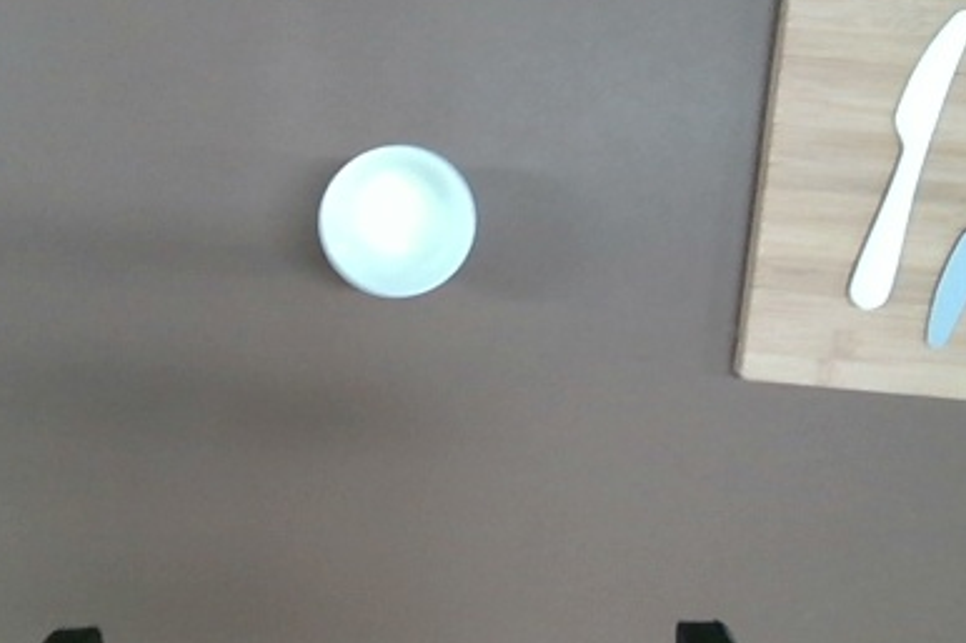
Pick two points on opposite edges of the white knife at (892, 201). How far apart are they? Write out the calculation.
Real size ≈ 16.9 cm
Edges: (860, 305), (951, 17)
Size in the image = √((951 - 860)² + (305 - 17)²) = 302 px
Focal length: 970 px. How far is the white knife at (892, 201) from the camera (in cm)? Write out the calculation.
Distance from the camera = focal length · real size / size in the image = 970 · 16.9 / 302 = 54.3 cm
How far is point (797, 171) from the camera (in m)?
0.551
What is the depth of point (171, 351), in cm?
58.0
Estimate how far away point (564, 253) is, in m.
0.572
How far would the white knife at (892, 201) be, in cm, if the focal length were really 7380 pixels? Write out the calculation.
Distance from the camera = focal length · real size / size in the image = 7380 · 16.9 / 302 = 413.0 cm
